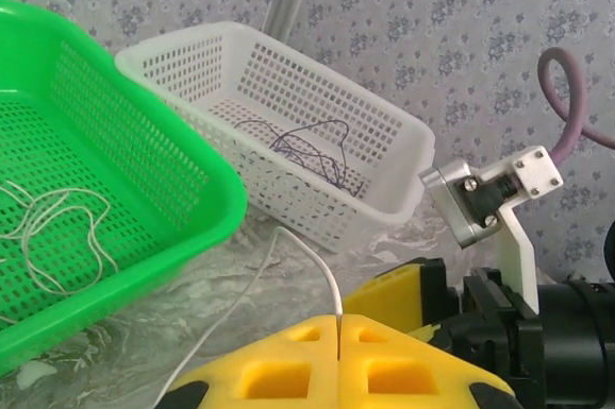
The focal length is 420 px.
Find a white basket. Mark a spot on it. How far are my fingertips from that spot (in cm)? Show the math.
Where the fingertips would meet: at (337, 340), depth: about 9.3 cm
White basket: at (223, 73), depth: about 62.3 cm
Forward = object depth - fingertip depth = 62.3 - 9.3 = 53.0 cm
Right of the fingertips: about -16.2 cm
Down from the fingertips: about -19.9 cm
Distance = sqrt(forward^2 + right^2 + down^2) = sqrt(53.0^2 + (-16.2)^2 + (-19.9)^2) = 58.9 cm
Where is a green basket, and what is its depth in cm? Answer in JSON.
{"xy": [69, 124], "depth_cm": 45.5}
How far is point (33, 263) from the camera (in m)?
0.332
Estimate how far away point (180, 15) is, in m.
0.706
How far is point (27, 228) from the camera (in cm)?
35.2
